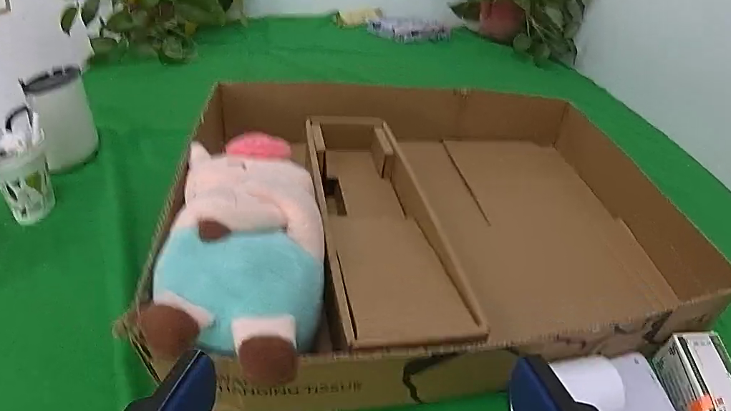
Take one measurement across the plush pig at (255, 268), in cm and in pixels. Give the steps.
Actual size ≈ 9.3 cm
Edges: (165, 235), (324, 293)
Size in the image = √((324 − 165)² + (293 − 235)²) = 169 px
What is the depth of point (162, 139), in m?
0.499
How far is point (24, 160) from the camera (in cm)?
32.4
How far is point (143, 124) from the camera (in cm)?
53.2
